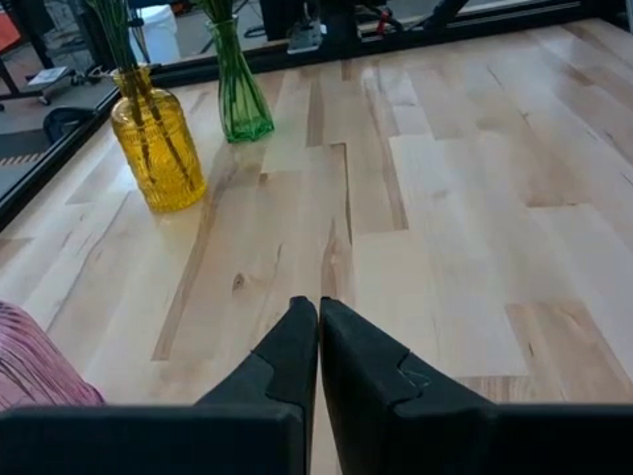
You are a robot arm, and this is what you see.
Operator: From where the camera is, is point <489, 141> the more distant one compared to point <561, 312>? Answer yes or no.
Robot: Yes
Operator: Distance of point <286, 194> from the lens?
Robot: 39.5 cm
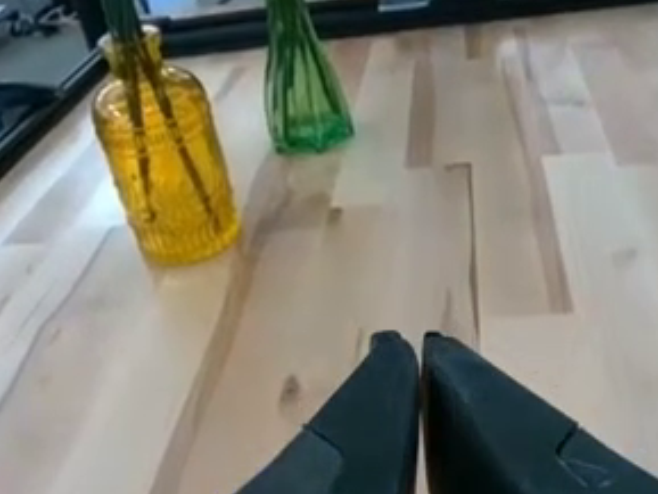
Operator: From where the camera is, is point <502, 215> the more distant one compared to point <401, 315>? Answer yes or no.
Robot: Yes
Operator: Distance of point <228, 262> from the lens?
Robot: 42.5 cm
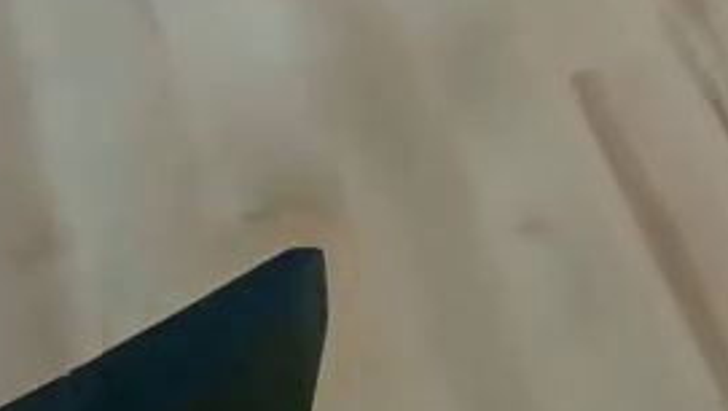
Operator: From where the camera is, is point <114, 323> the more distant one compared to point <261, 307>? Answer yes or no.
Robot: Yes
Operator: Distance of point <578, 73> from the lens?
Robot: 30.9 cm
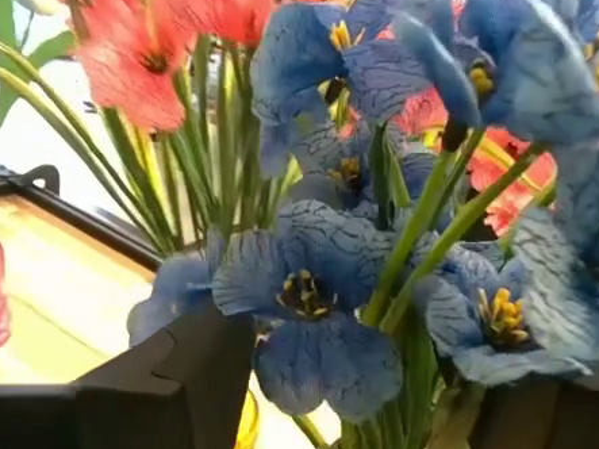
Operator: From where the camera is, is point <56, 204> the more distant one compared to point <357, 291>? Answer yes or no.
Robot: Yes
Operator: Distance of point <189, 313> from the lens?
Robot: 8.1 cm
